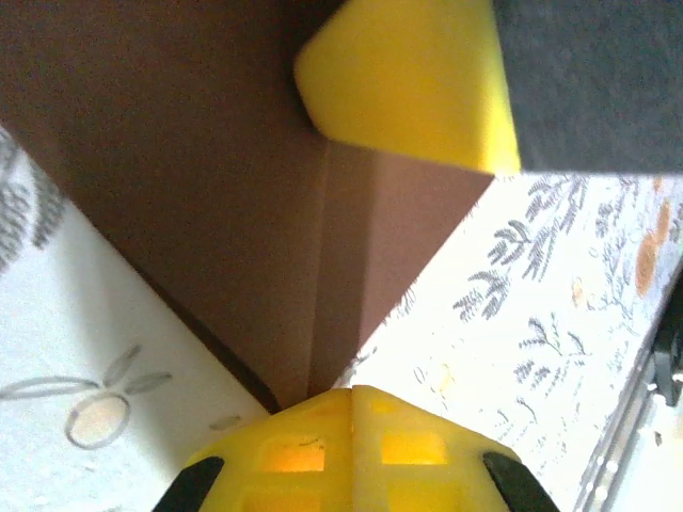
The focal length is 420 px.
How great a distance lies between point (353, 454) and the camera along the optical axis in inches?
2.52

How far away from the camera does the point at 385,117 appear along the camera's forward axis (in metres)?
0.067

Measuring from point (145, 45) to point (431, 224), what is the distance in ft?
0.249

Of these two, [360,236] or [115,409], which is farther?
[360,236]

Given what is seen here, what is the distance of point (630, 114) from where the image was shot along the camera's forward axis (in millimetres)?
56

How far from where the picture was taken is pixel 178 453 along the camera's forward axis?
0.235ft

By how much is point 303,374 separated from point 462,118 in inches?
2.32

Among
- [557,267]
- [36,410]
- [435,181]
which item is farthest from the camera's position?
[557,267]

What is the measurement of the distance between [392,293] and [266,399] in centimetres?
3.9

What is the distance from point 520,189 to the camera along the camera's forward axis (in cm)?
14.1

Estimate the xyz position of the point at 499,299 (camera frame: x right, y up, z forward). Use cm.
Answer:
(5.2, -1.4, 13.9)

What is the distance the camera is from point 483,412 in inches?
5.52

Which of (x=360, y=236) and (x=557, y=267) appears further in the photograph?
(x=557, y=267)

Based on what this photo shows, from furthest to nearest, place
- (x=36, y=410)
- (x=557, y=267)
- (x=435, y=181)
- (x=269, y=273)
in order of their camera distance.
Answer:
(x=557, y=267) > (x=435, y=181) > (x=269, y=273) > (x=36, y=410)

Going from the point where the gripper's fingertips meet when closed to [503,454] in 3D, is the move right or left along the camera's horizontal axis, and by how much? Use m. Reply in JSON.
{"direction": "right", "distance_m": 0.023}

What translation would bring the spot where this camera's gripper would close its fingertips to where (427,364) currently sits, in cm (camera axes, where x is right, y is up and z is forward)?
(2.1, 0.4, 2.3)

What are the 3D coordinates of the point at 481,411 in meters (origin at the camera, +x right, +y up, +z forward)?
(0.046, -0.052, 0.139)

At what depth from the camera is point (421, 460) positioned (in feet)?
0.240

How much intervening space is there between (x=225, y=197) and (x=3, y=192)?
0.030m

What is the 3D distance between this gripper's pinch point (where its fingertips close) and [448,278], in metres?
0.047

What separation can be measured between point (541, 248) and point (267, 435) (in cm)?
12.6

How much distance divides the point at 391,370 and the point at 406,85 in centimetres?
7.1

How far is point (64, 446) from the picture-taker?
60 mm

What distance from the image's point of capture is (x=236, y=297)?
0.076m

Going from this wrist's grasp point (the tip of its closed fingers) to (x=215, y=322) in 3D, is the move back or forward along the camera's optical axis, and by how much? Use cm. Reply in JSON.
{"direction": "back", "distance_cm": 2.0}

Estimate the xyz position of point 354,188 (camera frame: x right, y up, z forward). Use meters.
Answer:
(0.002, 0.015, 0.092)

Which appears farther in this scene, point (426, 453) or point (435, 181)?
point (435, 181)
